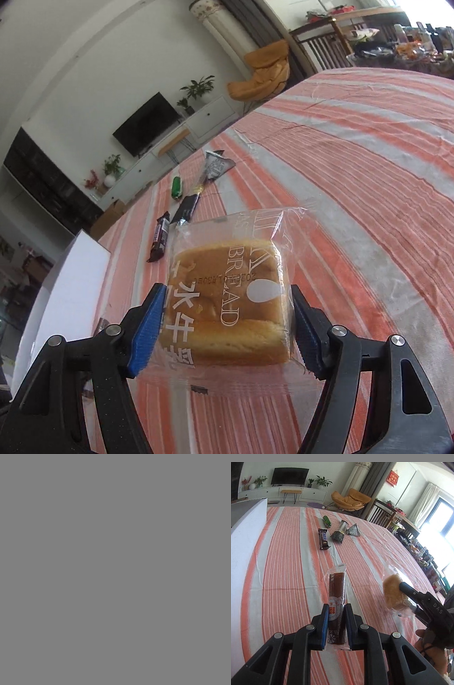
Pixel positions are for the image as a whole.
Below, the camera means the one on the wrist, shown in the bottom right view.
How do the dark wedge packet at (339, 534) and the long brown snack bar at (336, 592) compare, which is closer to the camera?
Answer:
long brown snack bar
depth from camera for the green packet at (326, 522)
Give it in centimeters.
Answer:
37.4
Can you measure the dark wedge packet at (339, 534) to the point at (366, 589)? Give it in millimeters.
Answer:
209
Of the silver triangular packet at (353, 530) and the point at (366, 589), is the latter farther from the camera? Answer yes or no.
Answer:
no
